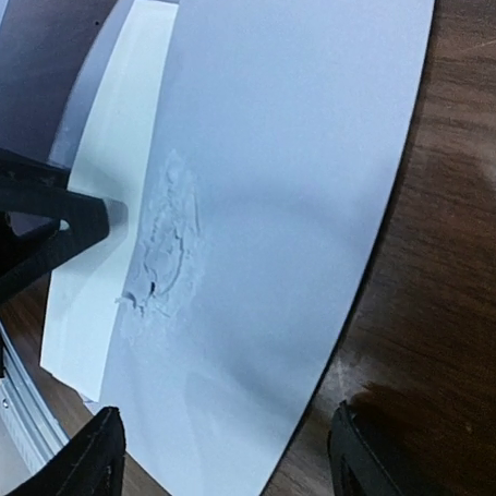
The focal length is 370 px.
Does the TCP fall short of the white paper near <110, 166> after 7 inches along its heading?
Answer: nope
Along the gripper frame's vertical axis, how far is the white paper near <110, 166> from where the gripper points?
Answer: 2.0 inches up
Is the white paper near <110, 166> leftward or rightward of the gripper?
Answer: left
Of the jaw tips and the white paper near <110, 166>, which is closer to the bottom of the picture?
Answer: the jaw tips
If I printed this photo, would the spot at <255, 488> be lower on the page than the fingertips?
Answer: yep
